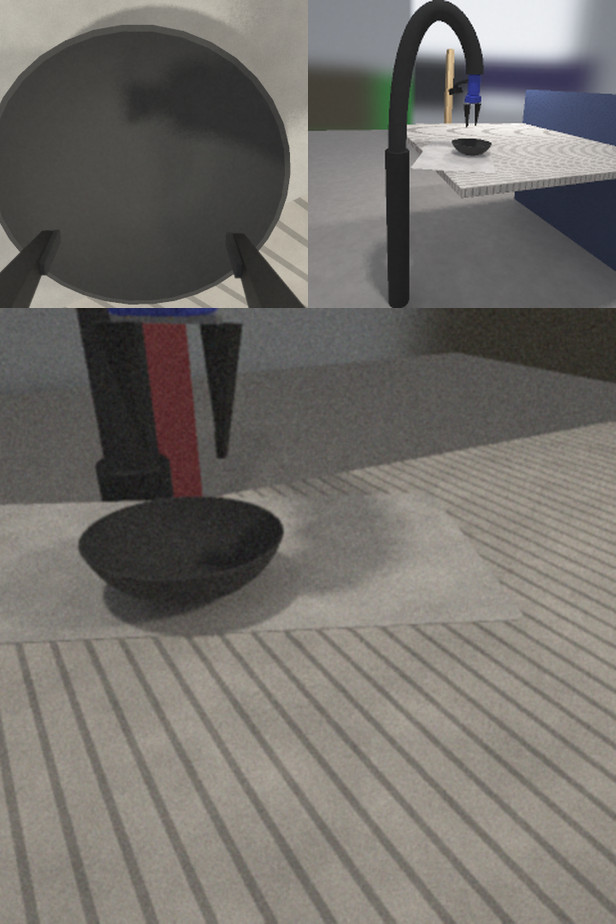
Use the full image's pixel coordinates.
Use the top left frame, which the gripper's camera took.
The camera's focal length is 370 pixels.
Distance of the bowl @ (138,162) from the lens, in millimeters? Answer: 244 mm
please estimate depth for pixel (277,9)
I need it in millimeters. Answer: 216 mm
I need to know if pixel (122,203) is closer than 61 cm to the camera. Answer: Yes
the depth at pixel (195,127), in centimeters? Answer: 23.5 cm
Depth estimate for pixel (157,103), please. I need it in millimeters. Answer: 230 mm
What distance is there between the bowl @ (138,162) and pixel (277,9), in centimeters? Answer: 12.4 cm
